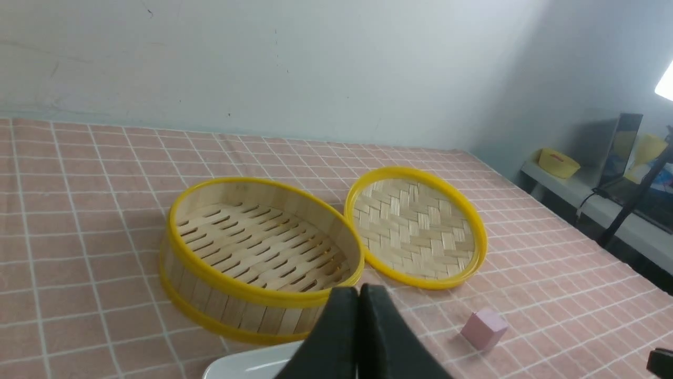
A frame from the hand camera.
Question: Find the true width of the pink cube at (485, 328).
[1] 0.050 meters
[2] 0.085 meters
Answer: [1] 0.050 meters

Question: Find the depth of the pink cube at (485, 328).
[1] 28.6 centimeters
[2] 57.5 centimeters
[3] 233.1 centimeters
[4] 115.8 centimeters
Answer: [2] 57.5 centimeters

